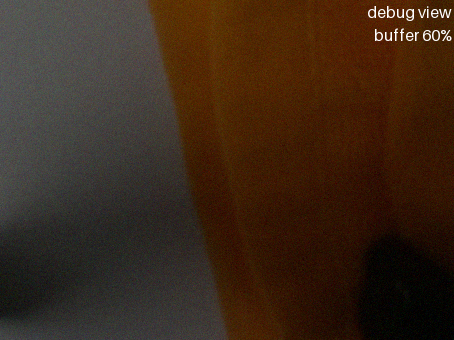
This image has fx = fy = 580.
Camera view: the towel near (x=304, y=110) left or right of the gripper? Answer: Right
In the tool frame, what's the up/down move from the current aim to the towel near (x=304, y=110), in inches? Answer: 1.4 inches up
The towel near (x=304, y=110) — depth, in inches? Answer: Roughly 4.4 inches
